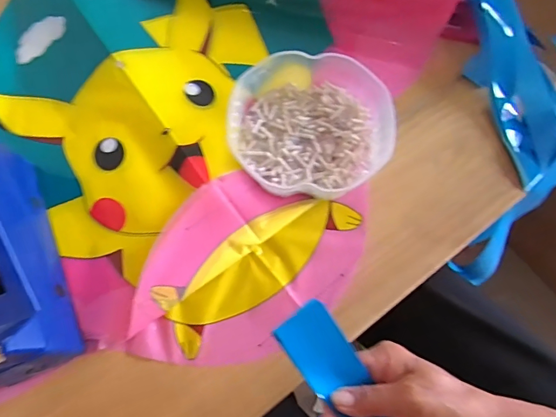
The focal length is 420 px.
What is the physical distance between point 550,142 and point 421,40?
0.549 feet

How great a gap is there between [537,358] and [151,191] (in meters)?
0.37

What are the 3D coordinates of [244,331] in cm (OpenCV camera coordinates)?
(-3.1, 11.0, 37.9)

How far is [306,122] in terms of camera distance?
429mm

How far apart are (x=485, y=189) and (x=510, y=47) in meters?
0.15

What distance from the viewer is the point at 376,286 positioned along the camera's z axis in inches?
15.48

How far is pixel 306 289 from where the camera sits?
0.39m

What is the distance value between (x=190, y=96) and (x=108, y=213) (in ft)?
0.50

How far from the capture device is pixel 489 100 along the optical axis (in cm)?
45.1

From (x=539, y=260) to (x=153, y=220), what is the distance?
2.729 ft

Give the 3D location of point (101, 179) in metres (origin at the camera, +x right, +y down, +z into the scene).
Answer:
(-0.181, -0.030, 0.414)

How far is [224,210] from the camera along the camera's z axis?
39.4 cm

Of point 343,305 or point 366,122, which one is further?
point 366,122

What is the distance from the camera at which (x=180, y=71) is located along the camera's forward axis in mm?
459

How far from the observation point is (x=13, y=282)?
31.5 cm

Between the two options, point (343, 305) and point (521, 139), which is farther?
point (521, 139)

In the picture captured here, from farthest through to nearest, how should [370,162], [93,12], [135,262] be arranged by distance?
[93,12], [370,162], [135,262]

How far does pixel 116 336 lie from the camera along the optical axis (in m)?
0.37

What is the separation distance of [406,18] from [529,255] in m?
0.67

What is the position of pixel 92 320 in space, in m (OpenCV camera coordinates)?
(-0.169, 0.102, 0.372)

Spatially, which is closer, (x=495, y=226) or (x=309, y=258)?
(x=309, y=258)

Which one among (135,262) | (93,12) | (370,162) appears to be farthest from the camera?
(93,12)

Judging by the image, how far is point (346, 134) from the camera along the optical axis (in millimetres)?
424
